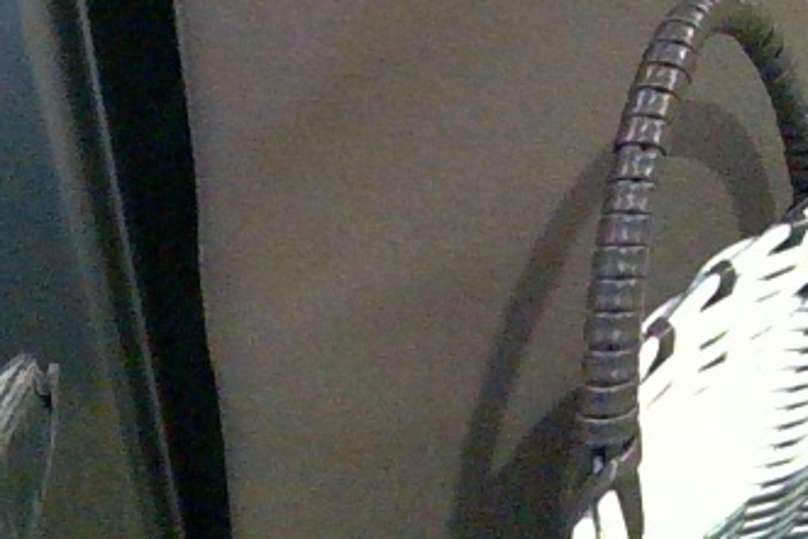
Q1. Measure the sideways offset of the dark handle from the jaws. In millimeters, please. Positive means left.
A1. -75

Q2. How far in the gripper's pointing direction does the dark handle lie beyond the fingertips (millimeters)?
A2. 133

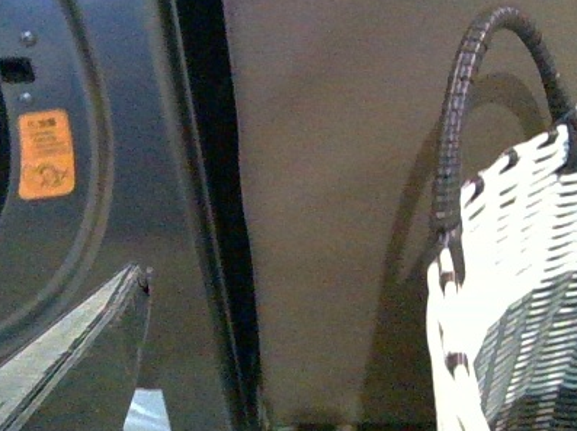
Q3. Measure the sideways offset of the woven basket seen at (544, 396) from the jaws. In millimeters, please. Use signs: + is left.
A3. -146

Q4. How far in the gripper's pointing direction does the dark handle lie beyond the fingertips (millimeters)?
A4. 188

